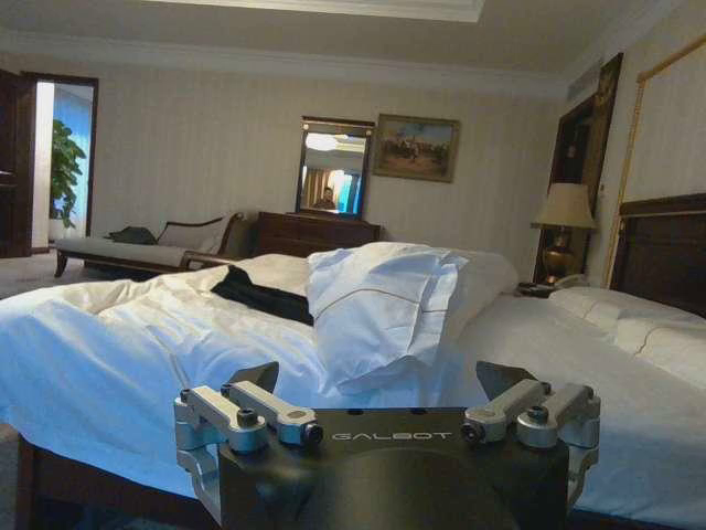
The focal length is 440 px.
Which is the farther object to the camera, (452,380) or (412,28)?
(412,28)

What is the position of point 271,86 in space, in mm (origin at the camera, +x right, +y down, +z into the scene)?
(-831, -1866, 4431)

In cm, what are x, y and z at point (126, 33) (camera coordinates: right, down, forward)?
(-226.2, -235.1, 431.6)

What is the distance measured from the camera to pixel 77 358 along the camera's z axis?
2.900 feet

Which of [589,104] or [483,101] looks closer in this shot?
[589,104]

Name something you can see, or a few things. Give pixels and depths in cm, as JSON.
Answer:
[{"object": "clothes", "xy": [263, 299], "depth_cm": 122.4}]

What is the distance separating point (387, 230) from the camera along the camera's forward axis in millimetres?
4422

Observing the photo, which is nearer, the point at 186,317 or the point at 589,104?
the point at 186,317

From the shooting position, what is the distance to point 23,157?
4.756 meters

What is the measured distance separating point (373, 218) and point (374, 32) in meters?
1.663

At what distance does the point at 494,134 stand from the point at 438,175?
0.658 metres

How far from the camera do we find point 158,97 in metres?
4.584

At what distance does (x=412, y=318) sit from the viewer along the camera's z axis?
0.766 m

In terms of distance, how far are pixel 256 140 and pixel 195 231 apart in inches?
44.96

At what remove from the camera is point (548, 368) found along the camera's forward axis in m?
1.112

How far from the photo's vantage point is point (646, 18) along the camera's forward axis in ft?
8.833

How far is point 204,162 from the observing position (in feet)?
15.054

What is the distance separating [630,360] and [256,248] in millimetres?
3357
